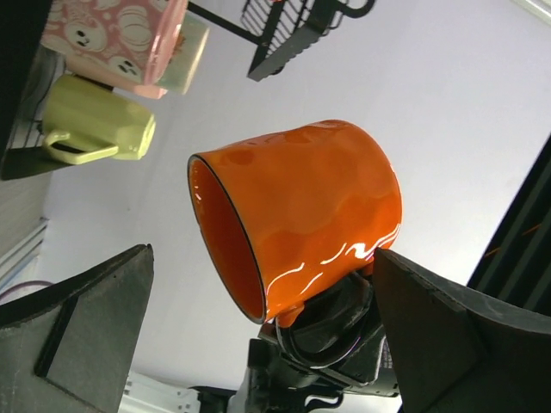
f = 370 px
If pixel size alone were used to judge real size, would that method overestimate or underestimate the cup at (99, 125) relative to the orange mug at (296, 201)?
underestimate
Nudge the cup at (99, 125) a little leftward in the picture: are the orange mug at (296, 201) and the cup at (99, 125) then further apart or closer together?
further apart
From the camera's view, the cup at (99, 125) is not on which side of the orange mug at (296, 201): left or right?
right
